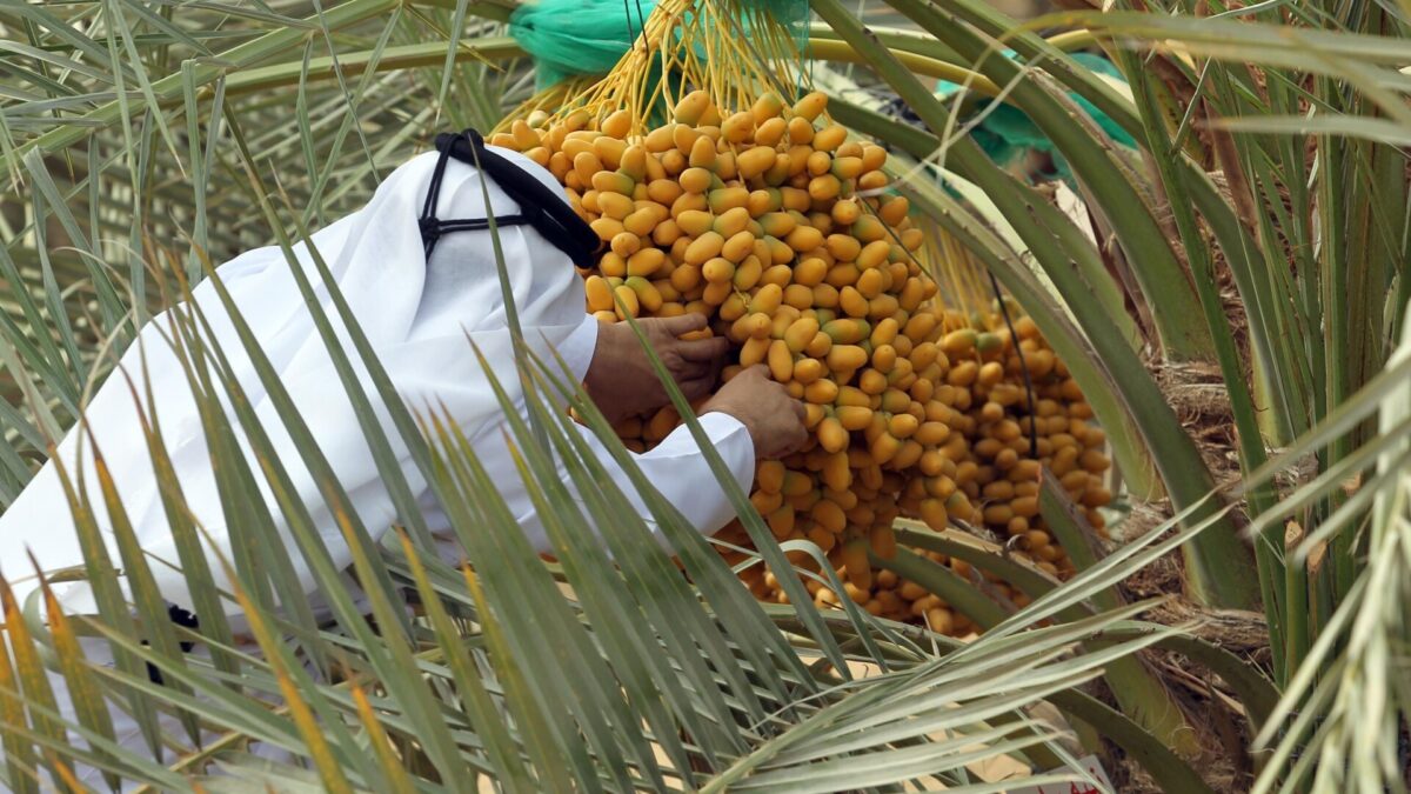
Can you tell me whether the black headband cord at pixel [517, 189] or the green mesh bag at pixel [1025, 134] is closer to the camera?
It's the black headband cord.
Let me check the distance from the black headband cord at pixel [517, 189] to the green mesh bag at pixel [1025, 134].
Somewhere around 114.6 cm.
